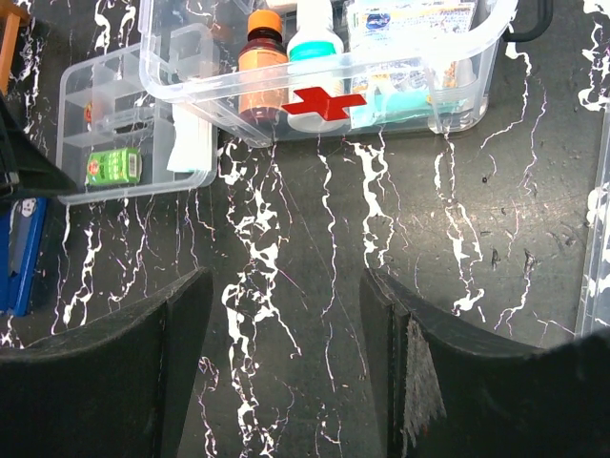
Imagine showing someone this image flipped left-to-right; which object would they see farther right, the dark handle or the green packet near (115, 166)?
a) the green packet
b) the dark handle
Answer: a
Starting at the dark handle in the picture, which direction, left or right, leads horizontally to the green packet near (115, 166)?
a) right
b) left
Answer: b
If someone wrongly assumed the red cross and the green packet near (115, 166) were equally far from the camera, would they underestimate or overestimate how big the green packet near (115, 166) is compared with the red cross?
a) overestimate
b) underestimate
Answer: b
